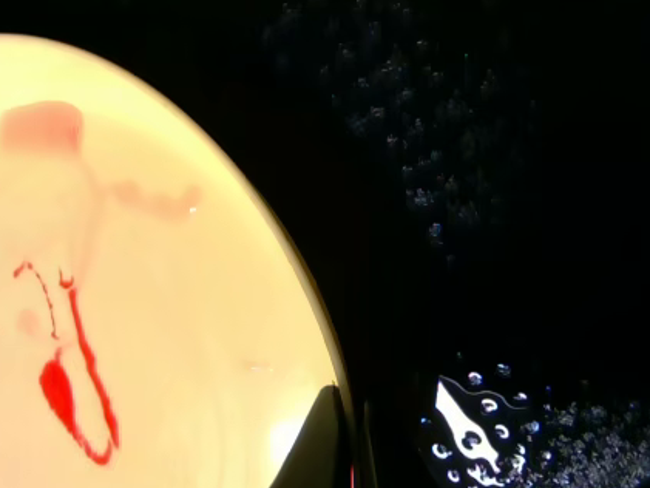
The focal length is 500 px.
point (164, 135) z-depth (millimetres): 109
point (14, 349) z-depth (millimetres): 137
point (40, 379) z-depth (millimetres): 136
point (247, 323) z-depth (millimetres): 108
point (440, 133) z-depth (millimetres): 94
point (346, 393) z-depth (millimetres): 98
